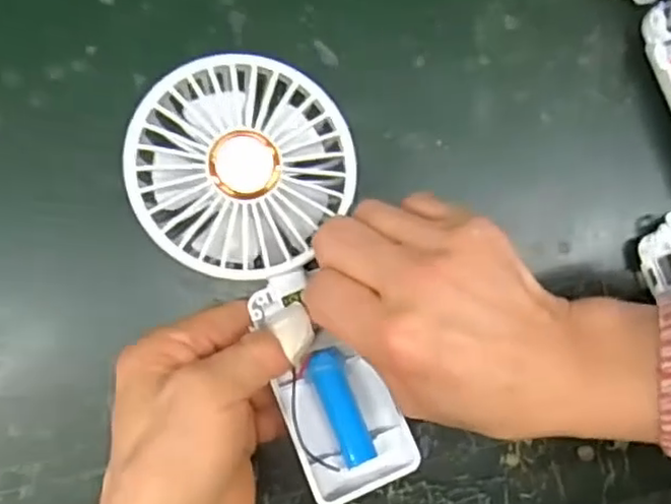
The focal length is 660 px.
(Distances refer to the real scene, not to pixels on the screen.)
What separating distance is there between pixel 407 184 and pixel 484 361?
0.117 meters

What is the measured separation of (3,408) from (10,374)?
0.015 m

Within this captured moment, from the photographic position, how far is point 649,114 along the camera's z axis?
316mm

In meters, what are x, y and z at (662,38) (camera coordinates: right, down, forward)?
(0.154, -0.100, 0.303)

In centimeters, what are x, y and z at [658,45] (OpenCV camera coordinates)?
(15.2, -9.7, 30.3)

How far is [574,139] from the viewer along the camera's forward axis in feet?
1.031

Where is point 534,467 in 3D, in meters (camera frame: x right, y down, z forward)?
(0.096, 0.104, 0.305)

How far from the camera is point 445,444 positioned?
304 mm

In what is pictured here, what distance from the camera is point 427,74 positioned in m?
0.312

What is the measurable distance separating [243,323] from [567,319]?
0.426 feet

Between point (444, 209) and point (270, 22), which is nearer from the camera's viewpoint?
point (444, 209)

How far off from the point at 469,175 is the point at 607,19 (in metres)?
0.104

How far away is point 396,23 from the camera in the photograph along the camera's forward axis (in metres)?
0.312

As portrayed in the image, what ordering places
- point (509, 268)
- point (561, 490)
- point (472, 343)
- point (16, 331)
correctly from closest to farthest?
point (472, 343) < point (509, 268) < point (561, 490) < point (16, 331)

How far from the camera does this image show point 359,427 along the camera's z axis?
268 millimetres

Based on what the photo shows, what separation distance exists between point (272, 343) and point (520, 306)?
9.3cm

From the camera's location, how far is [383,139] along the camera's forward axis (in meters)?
0.310

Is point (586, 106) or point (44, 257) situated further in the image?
point (44, 257)

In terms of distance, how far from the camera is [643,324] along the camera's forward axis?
22.6 centimetres

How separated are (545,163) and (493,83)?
45 millimetres

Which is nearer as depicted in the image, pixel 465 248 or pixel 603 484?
pixel 465 248

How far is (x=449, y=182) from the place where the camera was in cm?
31.1

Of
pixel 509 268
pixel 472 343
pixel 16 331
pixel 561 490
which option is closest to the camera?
pixel 472 343
